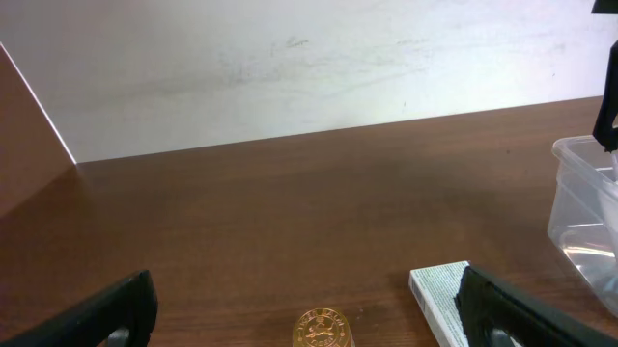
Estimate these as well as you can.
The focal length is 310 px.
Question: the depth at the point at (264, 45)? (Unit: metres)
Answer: The point at (264, 45) lies at roughly 0.541 m from the camera.

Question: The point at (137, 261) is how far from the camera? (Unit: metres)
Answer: Along the camera's viewing axis, the point at (137, 261) is 0.370 m out.

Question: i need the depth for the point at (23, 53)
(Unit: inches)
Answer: Along the camera's viewing axis, the point at (23, 53) is 22.0 in out.

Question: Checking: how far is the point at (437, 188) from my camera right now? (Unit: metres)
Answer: Measured from the camera, the point at (437, 188) is 0.406 m away.

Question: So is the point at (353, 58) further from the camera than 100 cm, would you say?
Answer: No.

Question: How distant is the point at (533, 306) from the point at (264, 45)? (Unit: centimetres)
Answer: Measured point to point, the point at (264, 45) and the point at (533, 306) are 55.2 cm apart.

